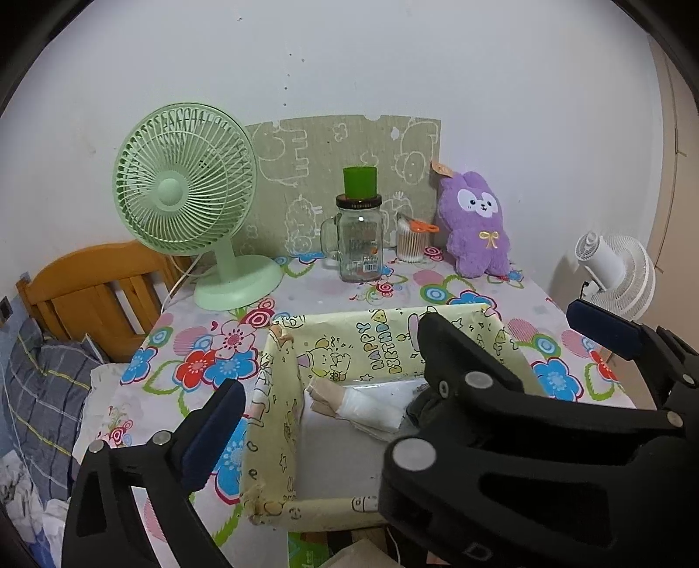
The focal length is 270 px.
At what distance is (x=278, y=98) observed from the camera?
1.225ft

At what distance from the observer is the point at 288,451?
0.561 ft

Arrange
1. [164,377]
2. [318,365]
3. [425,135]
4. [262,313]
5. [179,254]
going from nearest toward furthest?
1. [318,365]
2. [164,377]
3. [179,254]
4. [262,313]
5. [425,135]

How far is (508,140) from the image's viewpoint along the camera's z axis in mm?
441

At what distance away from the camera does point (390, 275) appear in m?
0.468

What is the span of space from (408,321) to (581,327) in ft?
0.460

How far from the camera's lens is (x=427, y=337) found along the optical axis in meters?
0.096

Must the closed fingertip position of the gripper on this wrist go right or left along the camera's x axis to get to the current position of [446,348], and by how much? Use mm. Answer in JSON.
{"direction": "right", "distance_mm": 31}

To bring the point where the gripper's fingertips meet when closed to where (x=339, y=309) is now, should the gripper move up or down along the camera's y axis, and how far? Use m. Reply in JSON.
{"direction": "up", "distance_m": 0.030}

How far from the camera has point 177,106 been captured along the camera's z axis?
196 mm

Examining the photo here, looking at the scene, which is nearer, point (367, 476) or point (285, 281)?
point (367, 476)

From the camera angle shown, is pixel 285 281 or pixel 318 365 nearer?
pixel 318 365

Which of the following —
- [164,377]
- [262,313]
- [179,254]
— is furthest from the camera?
[262,313]

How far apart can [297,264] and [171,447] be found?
1.554 ft

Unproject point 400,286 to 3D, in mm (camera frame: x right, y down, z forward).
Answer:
(79, -31, 436)

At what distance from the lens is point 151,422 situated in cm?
22.4

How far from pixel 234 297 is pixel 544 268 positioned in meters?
0.802

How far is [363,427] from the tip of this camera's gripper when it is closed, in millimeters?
118

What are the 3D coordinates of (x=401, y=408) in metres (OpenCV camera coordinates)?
(0.046, 0.097, 0.237)

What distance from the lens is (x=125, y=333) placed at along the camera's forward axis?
59.2cm

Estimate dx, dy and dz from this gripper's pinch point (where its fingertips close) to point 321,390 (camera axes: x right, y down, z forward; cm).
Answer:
(-2.7, 4.1, 10.2)

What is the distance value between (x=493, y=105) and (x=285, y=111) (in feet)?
1.406

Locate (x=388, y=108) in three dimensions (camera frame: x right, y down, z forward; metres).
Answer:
(0.068, -0.373, 0.405)

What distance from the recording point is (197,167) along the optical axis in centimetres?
24.3

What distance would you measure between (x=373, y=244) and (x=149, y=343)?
39.5 cm

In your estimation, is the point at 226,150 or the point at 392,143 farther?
the point at 392,143

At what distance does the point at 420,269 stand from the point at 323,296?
188 millimetres
